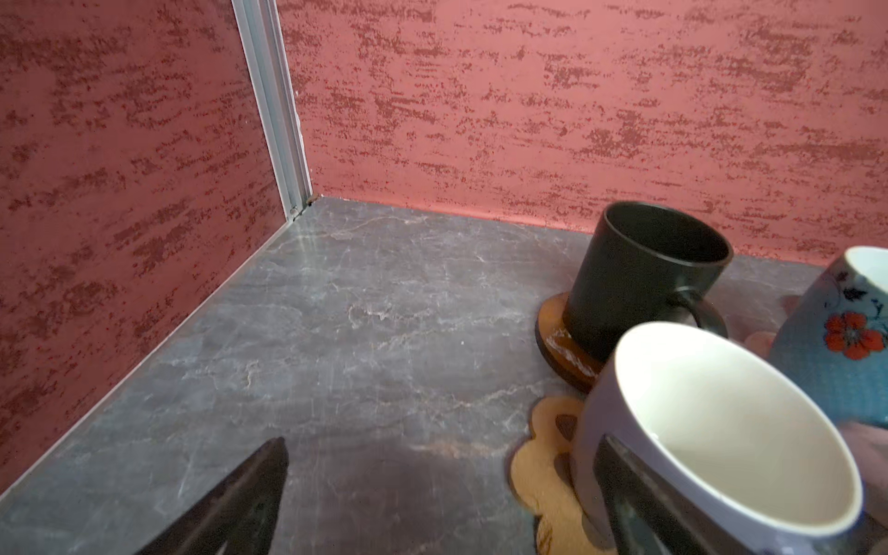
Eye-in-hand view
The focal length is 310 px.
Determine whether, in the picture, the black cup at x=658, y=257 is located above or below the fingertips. Above.
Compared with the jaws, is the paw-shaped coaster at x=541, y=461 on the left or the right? Right.
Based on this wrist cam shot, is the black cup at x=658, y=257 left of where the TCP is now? No.
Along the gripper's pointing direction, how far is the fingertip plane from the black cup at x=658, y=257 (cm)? 11.0 cm.
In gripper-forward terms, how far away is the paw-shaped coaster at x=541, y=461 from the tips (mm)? 65 mm.
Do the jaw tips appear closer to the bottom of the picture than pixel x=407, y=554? No.
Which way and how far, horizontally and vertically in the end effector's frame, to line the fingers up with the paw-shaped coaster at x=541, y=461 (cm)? Right 6.5 cm / down 9.8 cm.
